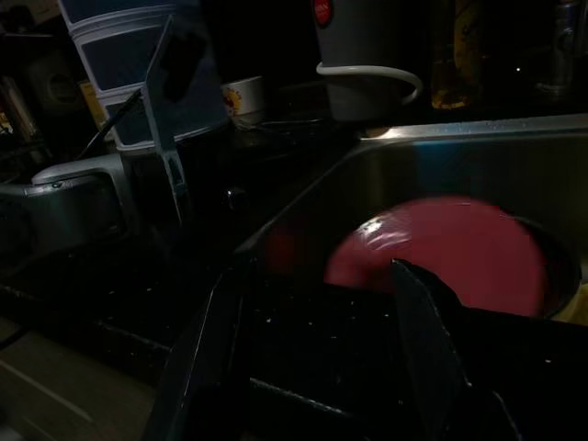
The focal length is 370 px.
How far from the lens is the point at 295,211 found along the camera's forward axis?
1.286ft

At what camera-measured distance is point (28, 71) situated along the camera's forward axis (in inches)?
33.02

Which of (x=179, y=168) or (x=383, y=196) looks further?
(x=383, y=196)

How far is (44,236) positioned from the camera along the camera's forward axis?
0.715ft

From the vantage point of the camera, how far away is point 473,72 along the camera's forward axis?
1.579 feet

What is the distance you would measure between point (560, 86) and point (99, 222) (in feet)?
1.691

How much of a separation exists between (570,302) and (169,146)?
29.4 cm

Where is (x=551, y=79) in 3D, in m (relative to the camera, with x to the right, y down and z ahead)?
(0.314, -0.161, 0.454)

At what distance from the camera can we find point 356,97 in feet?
1.726

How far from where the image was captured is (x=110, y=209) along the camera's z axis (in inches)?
9.25

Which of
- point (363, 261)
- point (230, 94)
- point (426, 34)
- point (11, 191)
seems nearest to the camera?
point (11, 191)

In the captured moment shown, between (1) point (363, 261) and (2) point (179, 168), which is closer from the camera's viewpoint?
(2) point (179, 168)

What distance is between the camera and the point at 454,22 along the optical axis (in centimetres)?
45.3

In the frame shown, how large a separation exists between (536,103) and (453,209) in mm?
204

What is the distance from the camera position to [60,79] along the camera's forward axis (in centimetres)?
87.2

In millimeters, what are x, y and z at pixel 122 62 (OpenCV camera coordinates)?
(-289, -248, 616)

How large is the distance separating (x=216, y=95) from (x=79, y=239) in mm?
525

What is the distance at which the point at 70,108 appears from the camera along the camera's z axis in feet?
2.916

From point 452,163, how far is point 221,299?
0.462 m

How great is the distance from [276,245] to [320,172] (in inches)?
5.60

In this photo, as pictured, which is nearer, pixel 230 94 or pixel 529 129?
pixel 529 129

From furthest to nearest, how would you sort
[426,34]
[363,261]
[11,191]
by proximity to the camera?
[426,34], [363,261], [11,191]

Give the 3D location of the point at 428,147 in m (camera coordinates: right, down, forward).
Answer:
(0.175, -0.084, 0.488)
